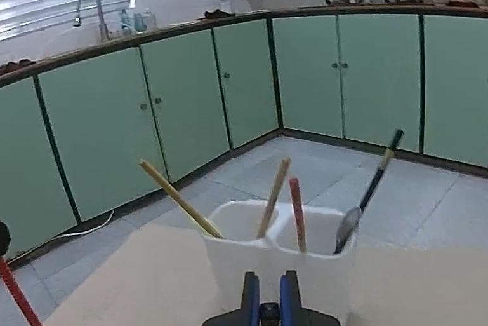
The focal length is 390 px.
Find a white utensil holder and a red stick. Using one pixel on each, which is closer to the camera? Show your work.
White utensil holder: at (323, 272), depth ≈ 34.1 cm
Red stick: at (6, 272), depth ≈ 15.3 cm
Comparison: 15.3 < 34.1
Closer: red stick
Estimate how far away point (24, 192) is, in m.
1.392
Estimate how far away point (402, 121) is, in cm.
188.8
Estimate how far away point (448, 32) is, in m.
1.515
